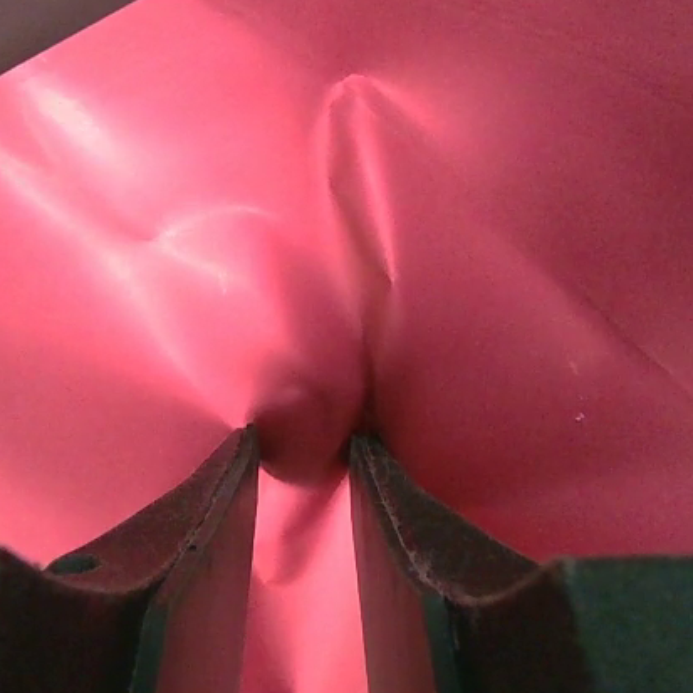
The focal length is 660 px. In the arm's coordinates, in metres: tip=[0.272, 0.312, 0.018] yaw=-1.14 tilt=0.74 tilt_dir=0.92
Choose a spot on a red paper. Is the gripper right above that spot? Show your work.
Red paper: pixel (432, 202)
Where the gripper would land: (302, 447)
Gap right in the picture ≈ 0.027 m
Gap up in the picture ≈ 0.054 m
Picture right, in the arm's axes = (cos(yaw), sin(yaw)) = (cos(-1.14), sin(-1.14)) = (0.418, -0.909)
Picture up, in the arm's axes = (-sin(yaw), cos(yaw)) = (0.909, 0.418)
Move = gap right × picture right + gap up × picture up = 0.027 × (0.418, -0.909) + 0.054 × (0.909, 0.418) = (0.060, -0.002) m
Goal = tip + move = (0.272, 0.312) + (0.060, -0.002) = (0.332, 0.310) m
Length of the move = √(0.060² + (-0.002)²) = 0.060 m
Lined up (within 0.02 m)? 0.060 ≥ 0.02, so no
